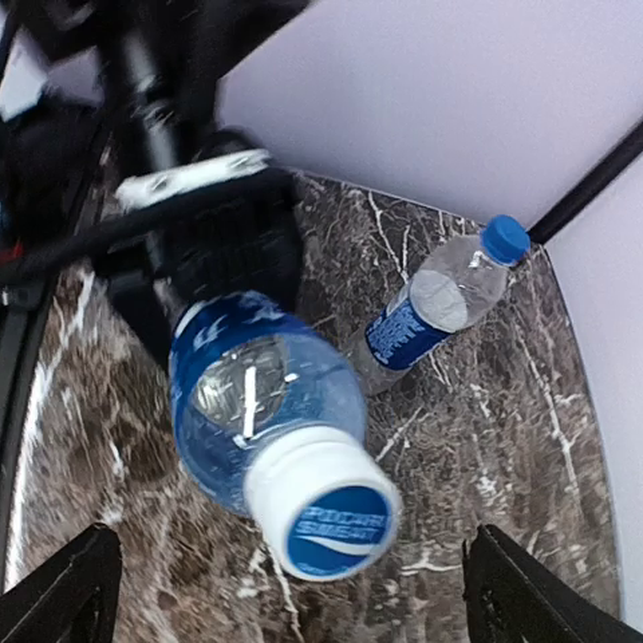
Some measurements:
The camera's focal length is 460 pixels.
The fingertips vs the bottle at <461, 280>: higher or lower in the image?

Lower

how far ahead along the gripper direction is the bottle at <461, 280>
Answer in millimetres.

226 mm

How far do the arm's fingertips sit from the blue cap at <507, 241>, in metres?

0.24 m

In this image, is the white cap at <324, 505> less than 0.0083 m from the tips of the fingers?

No

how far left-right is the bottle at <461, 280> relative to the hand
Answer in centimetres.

12 cm to the right

